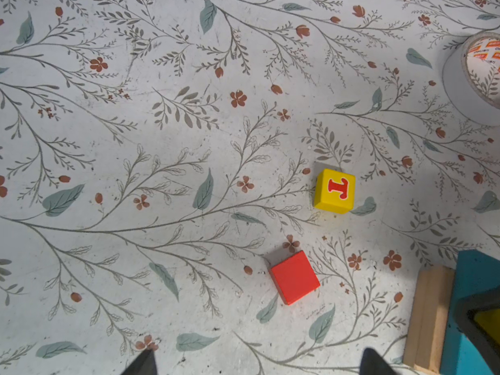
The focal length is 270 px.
Q1. Which word wrongly describes where the tape roll is relative to the red cube at pixel <296, 281>, right or left?
A1. Left.

Q2. With equal real widths, which would appear wider in the image: the tape roll or the red cube at pixel <296, 281>?
A2. The red cube.

Q3. With two side-by-side cameras at this spot, which would have the bigger pixel offset between views: the red cube at pixel <296, 281> or the tape roll?
A3. The red cube.

Q4. Loading items starting from the right side of the image, is the red cube at pixel <296, 281> loaded after or before the tape roll?
A4. After.

Q5. Rejecting the object shown lower in the frame, which of the tape roll or the red cube at pixel <296, 281> would be chosen?
A5. The tape roll.

